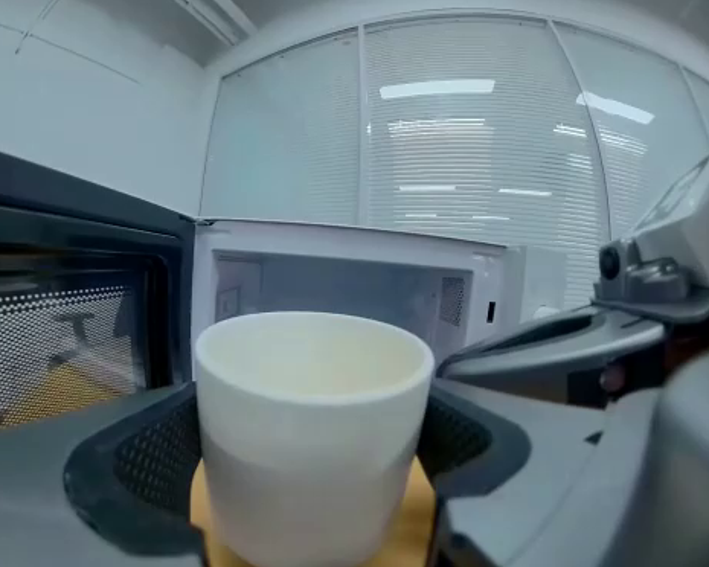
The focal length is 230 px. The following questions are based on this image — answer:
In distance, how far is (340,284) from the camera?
19.59 inches

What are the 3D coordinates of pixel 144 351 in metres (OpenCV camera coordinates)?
(-0.171, 0.061, 0.140)

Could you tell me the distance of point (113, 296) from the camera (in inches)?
4.12

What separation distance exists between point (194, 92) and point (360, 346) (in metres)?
2.387

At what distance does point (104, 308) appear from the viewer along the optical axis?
98 millimetres

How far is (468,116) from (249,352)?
125.2cm

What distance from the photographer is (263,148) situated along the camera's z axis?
116.0cm

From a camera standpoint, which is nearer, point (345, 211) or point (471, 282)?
point (471, 282)

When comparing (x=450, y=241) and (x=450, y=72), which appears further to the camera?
(x=450, y=72)

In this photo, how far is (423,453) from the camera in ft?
0.238

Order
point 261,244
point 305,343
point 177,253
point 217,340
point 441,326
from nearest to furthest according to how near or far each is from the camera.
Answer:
point 217,340
point 305,343
point 177,253
point 261,244
point 441,326

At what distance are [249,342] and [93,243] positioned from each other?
0.372ft

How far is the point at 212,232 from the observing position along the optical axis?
0.656ft

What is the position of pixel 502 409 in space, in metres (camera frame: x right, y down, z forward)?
(0.040, 0.033, 0.054)

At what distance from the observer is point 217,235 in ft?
0.661

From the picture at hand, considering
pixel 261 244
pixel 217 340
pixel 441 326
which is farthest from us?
pixel 441 326

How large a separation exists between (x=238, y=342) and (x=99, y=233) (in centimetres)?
11.1

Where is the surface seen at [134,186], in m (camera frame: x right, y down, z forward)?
(-1.401, -0.628, 0.995)

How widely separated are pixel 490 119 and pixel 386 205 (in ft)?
2.071

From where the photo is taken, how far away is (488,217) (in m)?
0.896

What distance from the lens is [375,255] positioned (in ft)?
0.757

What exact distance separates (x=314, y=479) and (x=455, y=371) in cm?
9.0

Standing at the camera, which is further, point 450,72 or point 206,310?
point 450,72
